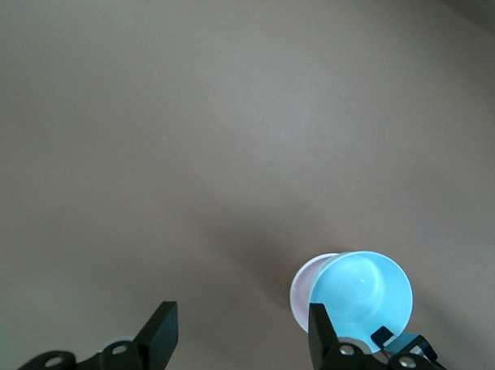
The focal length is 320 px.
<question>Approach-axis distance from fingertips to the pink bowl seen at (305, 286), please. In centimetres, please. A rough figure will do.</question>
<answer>About 27 cm</answer>
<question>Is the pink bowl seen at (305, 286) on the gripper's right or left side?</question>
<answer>Right</answer>
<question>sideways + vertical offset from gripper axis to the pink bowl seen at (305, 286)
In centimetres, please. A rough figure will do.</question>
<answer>Right by 7 cm and down by 9 cm</answer>
